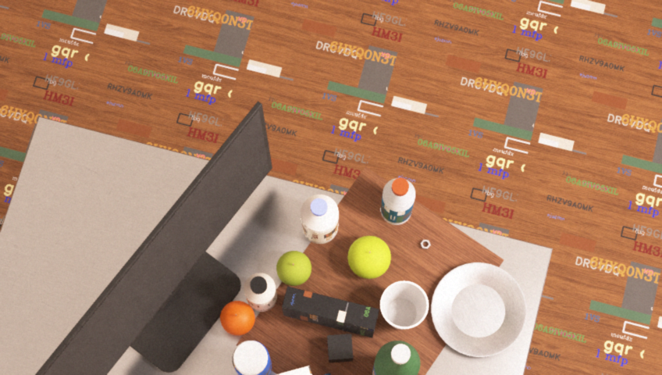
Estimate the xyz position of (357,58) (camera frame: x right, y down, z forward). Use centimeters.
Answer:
(6.6, -31.4, 328.1)

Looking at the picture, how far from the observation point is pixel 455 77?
3268mm

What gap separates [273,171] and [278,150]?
0.176ft

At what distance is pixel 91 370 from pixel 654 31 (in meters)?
1.742

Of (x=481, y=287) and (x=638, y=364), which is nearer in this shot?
(x=481, y=287)

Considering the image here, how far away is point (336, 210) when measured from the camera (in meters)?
2.392

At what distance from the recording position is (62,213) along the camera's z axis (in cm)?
250.3

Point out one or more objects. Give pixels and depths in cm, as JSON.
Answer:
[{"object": "bottle", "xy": [397, 201], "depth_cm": 236.4}]

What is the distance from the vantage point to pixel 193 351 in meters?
2.436

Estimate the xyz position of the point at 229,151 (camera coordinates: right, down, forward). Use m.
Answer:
(-0.159, -0.057, 2.097)

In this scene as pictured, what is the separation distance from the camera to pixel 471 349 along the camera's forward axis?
2.421m

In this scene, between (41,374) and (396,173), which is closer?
(41,374)

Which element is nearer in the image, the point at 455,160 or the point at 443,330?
the point at 443,330

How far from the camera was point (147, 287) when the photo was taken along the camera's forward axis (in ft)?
7.217

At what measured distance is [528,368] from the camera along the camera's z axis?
3.085 metres

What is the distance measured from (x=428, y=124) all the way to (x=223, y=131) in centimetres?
49.3

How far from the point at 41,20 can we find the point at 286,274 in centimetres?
123.1

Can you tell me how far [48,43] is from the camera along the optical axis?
10.804 ft
